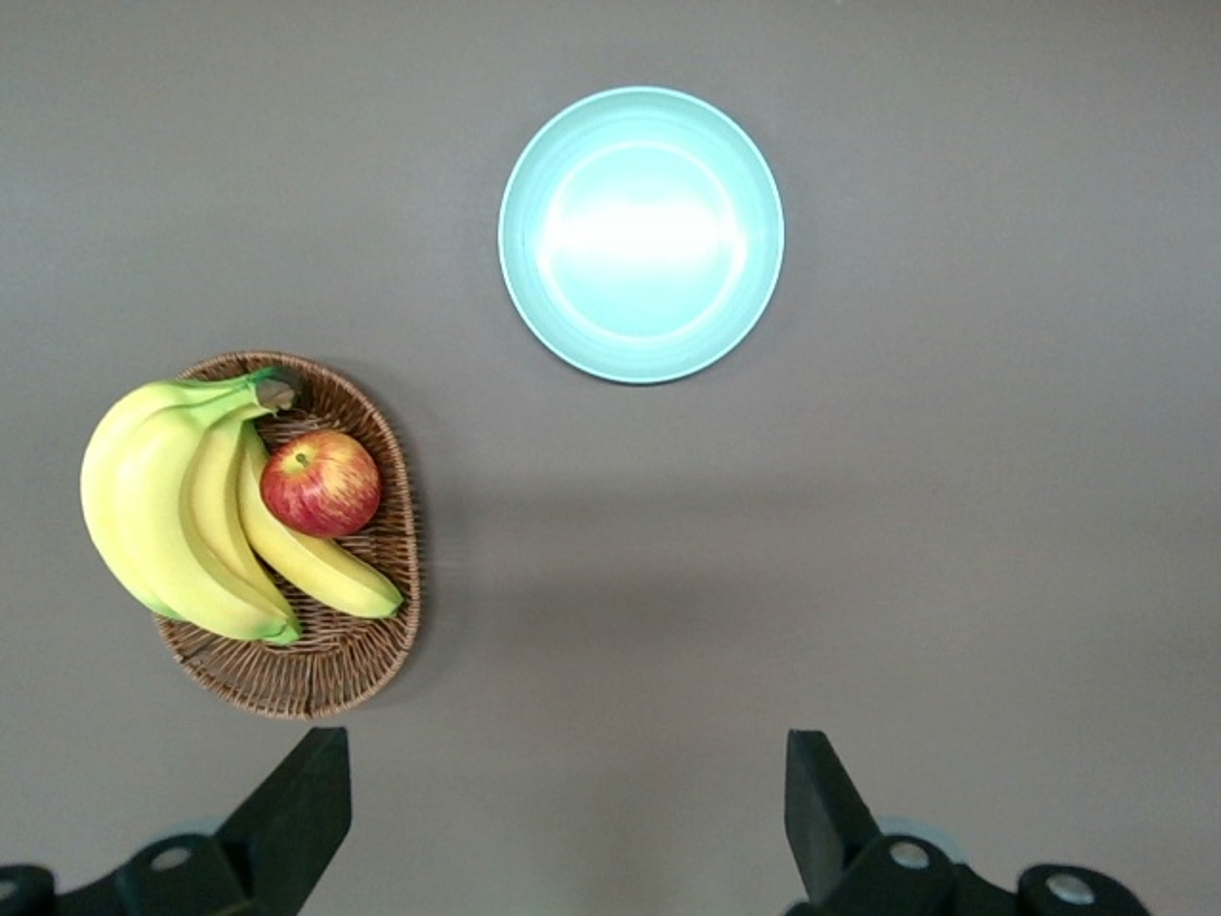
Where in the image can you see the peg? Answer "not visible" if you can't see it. not visible
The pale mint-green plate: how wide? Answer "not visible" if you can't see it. The pale mint-green plate measures 199 millimeters across.
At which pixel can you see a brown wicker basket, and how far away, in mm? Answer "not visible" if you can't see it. (x=308, y=659), 575 millimeters
